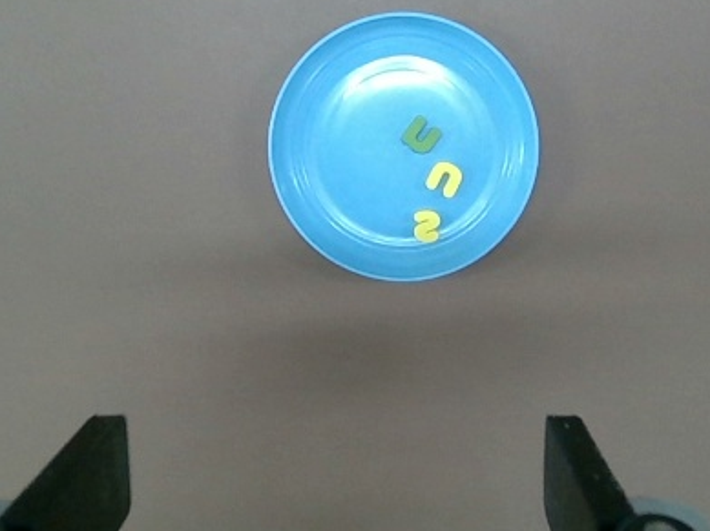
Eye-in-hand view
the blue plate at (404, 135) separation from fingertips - 15 in
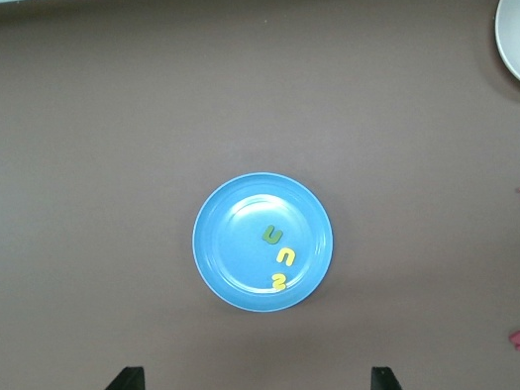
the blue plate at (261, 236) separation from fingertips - 16 in
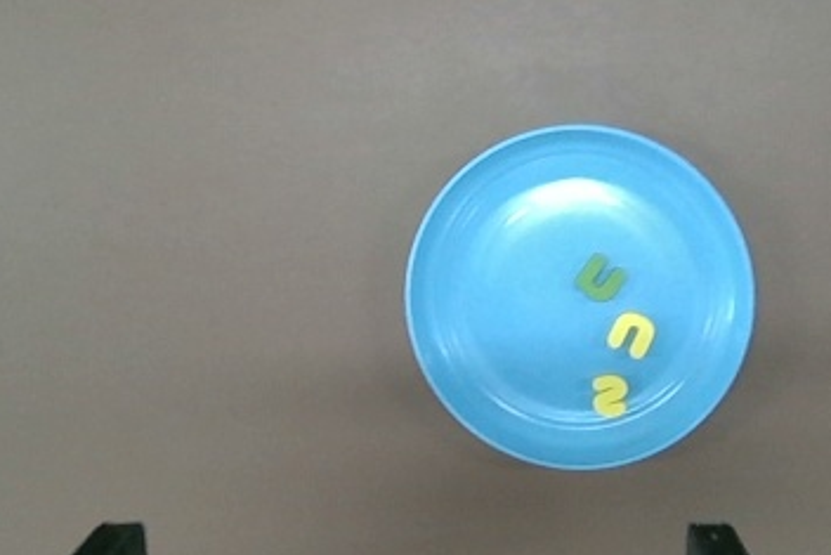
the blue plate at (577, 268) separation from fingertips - 15 in
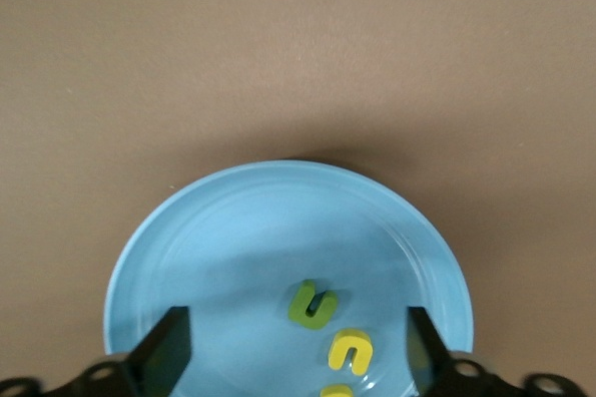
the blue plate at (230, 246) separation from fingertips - 3 in
